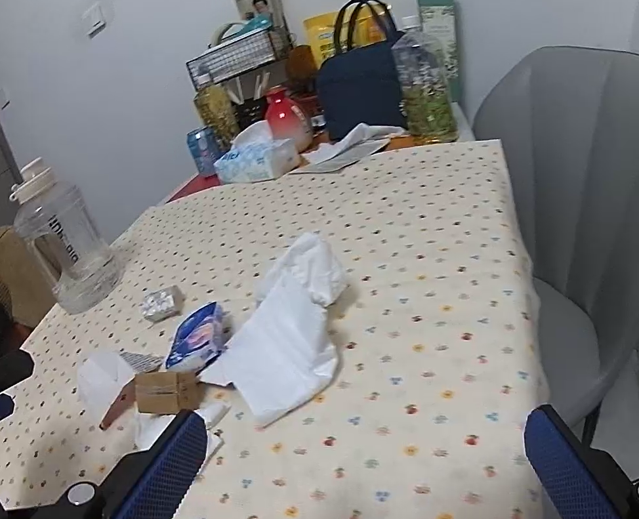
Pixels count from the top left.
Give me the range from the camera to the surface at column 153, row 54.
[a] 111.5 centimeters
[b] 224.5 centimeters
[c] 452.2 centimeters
a
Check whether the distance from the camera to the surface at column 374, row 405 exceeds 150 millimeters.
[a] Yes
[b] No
a
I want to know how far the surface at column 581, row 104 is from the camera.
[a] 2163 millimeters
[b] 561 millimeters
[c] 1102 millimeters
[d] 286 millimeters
b
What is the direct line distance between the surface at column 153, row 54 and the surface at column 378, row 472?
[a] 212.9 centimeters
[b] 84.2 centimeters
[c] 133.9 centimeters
c
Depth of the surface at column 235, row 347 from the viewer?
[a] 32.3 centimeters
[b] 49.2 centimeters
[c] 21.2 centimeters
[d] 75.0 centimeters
a
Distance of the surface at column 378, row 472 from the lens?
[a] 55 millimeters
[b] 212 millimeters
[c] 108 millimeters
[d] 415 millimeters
b
